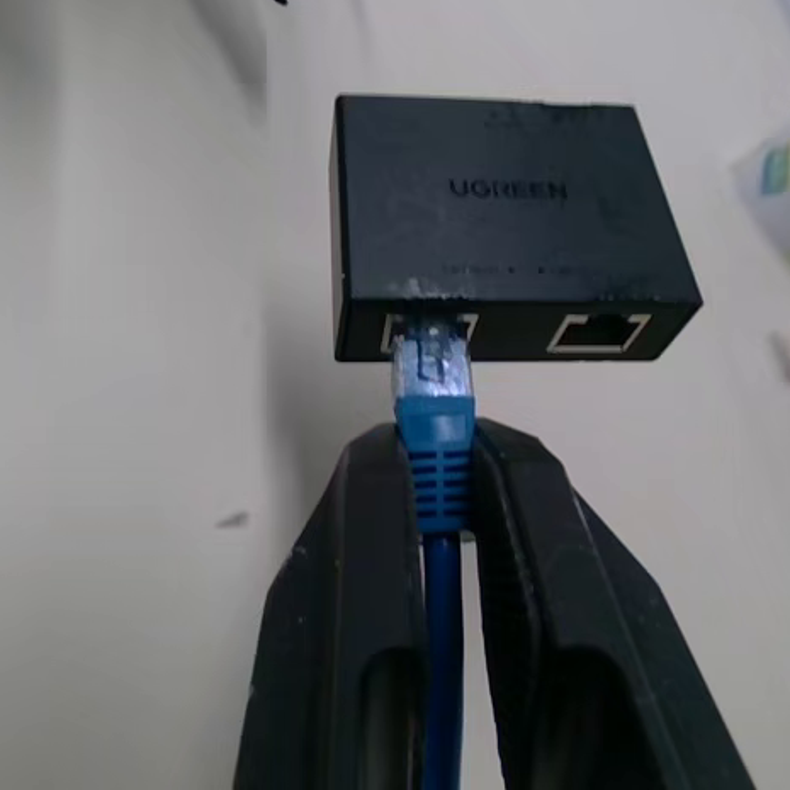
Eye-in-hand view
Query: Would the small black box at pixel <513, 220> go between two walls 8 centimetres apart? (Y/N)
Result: Y.
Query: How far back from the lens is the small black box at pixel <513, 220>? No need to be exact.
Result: 10 centimetres.
